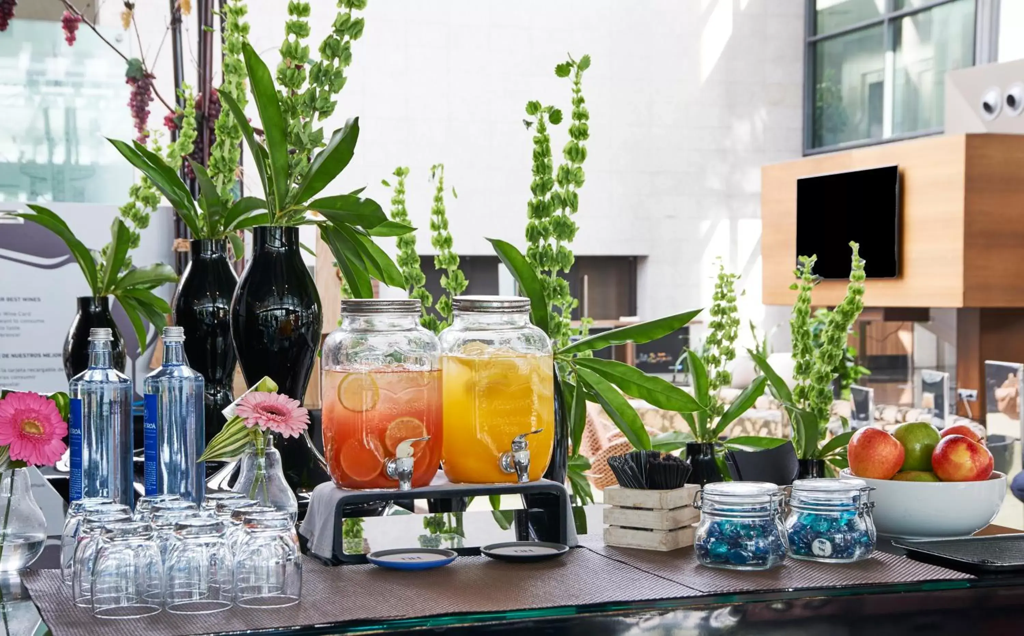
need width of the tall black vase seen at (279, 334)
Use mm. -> 140 millimetres
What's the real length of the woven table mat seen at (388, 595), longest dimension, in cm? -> 81.1 centimetres
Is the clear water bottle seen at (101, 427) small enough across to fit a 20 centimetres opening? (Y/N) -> Y
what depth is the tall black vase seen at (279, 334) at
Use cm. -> 274.8 centimetres
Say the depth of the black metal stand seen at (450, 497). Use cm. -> 245.5 centimetres
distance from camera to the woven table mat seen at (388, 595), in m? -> 2.243 metres
